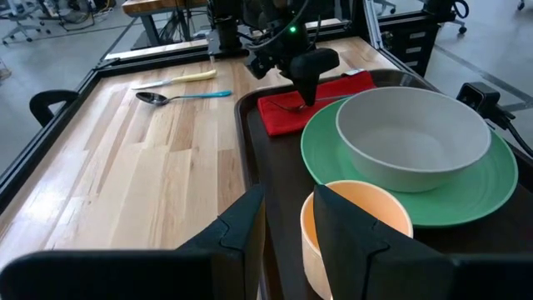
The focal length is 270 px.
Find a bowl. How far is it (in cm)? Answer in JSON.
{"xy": [415, 136], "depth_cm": 39.3}
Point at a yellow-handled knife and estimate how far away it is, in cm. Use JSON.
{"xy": [210, 74], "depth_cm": 65.7}
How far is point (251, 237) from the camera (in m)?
0.071
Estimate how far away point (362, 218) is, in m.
0.076
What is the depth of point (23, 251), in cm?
33.9
